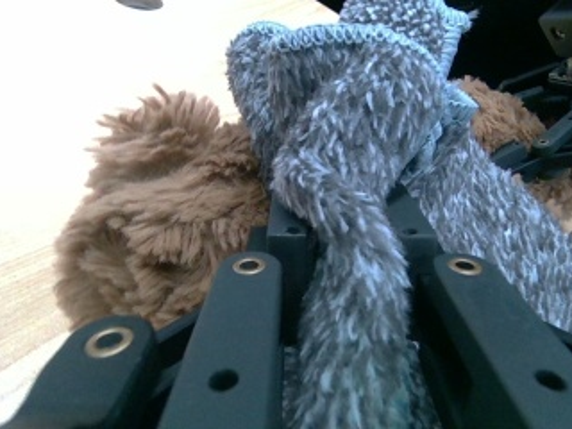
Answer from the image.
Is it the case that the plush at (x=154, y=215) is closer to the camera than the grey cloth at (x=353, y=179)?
nope

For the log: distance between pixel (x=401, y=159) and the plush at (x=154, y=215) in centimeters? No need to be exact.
approximately 8 cm

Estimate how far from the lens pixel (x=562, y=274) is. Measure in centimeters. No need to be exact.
approximately 12 cm

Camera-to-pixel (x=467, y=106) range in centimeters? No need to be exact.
approximately 13 cm

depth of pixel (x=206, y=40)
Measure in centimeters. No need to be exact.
approximately 39 cm

